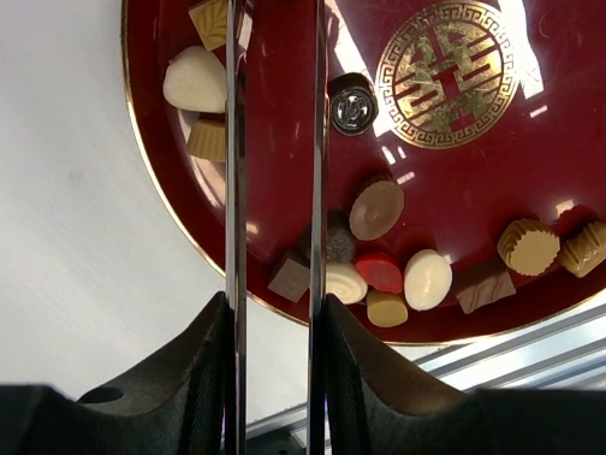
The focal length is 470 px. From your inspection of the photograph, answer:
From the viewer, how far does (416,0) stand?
0.219 meters

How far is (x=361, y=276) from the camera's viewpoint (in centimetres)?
27.6

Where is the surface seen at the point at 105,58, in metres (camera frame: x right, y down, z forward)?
(-0.096, -0.082, 0.227)

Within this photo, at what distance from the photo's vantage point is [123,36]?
0.653 feet

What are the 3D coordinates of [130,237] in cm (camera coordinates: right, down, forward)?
(-10.2, 0.6, 27.4)

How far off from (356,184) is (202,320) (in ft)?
0.525

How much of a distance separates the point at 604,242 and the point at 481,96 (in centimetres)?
10.7

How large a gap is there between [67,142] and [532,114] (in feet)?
0.789

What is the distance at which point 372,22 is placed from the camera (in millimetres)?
222

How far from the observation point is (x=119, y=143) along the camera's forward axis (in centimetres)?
24.7

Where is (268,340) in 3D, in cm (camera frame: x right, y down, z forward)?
(-2.3, 7.6, 31.4)

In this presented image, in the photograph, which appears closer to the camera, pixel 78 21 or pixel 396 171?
pixel 78 21

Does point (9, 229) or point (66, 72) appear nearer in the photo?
point (66, 72)

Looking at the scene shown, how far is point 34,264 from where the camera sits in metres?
0.280

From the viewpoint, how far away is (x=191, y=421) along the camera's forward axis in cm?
6.4

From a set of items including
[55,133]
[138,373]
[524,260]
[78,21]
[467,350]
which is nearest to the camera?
[138,373]

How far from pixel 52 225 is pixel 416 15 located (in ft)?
0.737

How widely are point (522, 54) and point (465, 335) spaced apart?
0.157 m

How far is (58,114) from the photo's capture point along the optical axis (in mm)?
238

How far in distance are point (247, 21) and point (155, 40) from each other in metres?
0.043

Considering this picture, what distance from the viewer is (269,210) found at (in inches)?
10.41

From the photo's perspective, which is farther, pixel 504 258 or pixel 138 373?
pixel 504 258

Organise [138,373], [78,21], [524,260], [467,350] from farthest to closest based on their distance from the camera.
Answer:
[467,350], [524,260], [78,21], [138,373]
